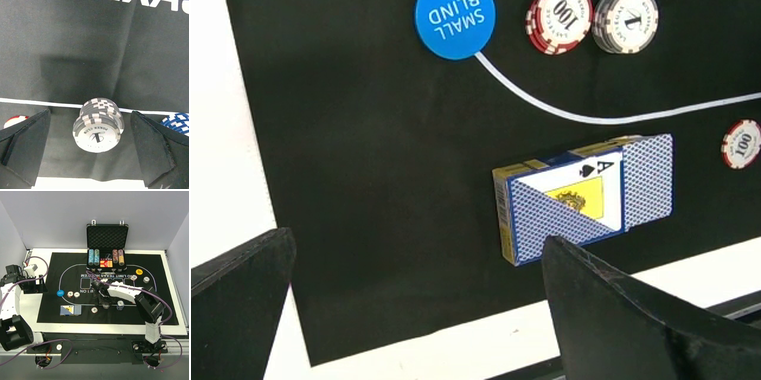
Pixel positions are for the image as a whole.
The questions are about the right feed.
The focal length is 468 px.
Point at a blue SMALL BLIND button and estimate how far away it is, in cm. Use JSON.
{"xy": [456, 14], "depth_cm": 27.5}
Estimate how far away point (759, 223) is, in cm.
41.1
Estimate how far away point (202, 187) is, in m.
0.264
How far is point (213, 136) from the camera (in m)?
0.258
